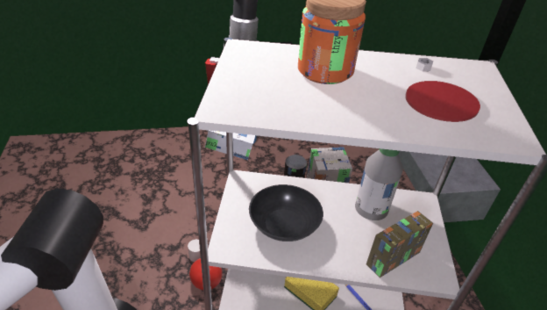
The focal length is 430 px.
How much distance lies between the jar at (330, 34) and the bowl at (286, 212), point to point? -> approximately 325 mm
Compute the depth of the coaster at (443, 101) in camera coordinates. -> approximately 536 mm
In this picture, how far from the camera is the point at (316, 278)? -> approximately 645 mm
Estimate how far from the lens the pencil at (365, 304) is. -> approximately 891 mm
